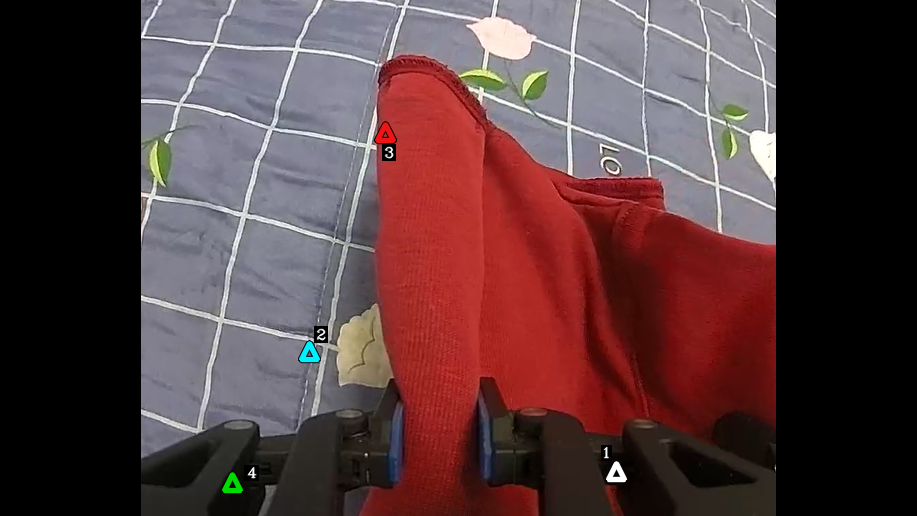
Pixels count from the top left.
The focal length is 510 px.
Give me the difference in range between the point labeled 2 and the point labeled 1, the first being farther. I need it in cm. Roughly 19.2 centimetres farther from the camera.
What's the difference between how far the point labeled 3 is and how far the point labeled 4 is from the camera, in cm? Around 10.7 centimetres deeper.
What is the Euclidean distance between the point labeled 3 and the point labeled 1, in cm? Looks like 13.9 centimetres.
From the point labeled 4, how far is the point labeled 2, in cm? roughly 21.7 centimetres
